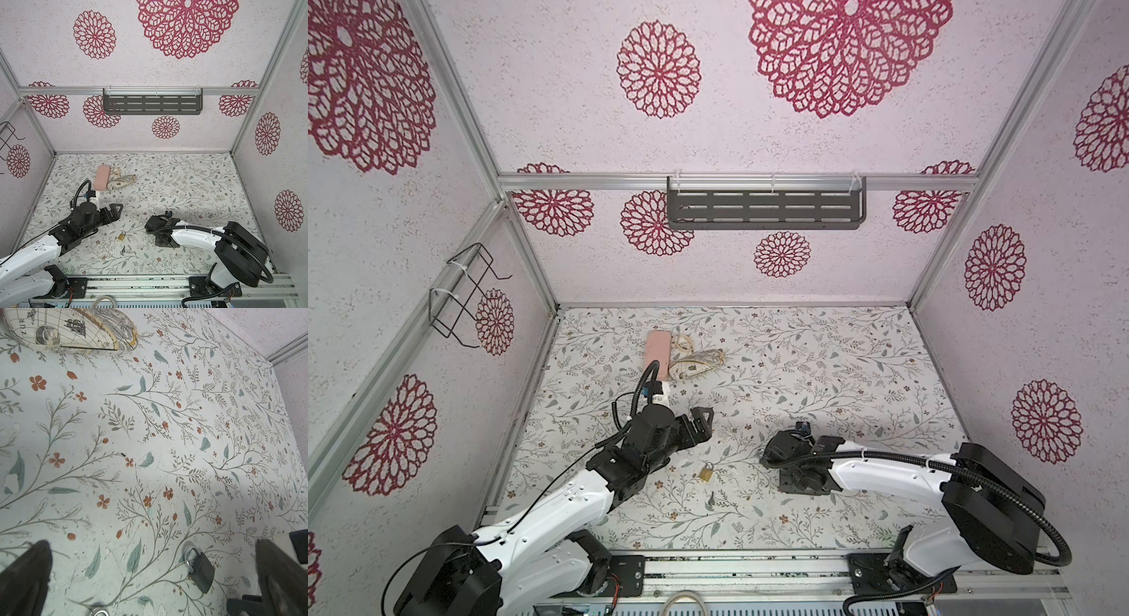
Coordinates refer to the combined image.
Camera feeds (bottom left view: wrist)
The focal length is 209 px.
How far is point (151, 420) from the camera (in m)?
0.303
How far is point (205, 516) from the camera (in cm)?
31.0
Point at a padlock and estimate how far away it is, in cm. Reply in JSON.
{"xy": [200, 571], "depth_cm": 25.7}
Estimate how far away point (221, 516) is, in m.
0.332
